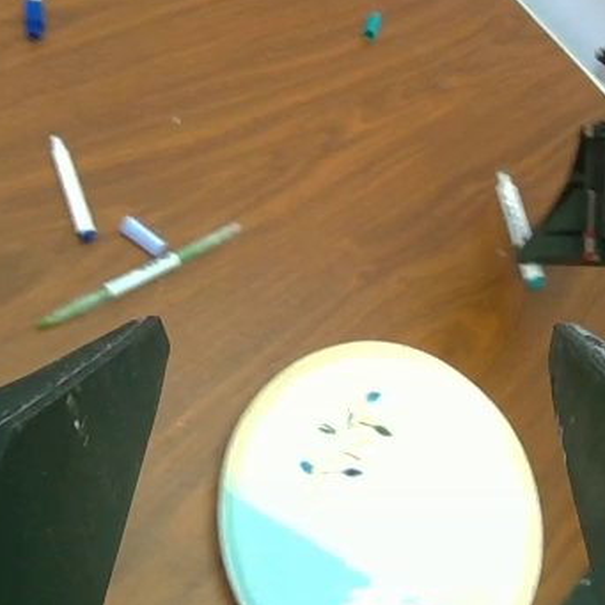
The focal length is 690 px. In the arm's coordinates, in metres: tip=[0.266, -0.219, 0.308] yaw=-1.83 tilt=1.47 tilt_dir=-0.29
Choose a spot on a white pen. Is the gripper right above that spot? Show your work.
White pen: at (64, 164)
Spot straight below the gripper: (178, 563)
Error right in the image ≈ -0.117 m
Error up in the image ≈ 0.235 m
Image right, in the arm's axes = (cos(yaw), sin(yaw)) = (cos(-1.83), sin(-1.83)) = (-0.256, -0.967)
Image up, in the arm's axes = (-sin(yaw), cos(yaw)) = (0.967, -0.256)
Move = error right × image right + error up × image up = -0.117 × (-0.256, -0.967) + 0.235 × (0.967, -0.256) = (0.257, 0.053) m
Goal = tip + move = (0.266, -0.219) + (0.257, 0.053) = (0.523, -0.166) m
Distance to move = √(0.257² + 0.053²) = 0.262 m
Lined up (within 0.02 m)? 0.262 ≥ 0.02, so no
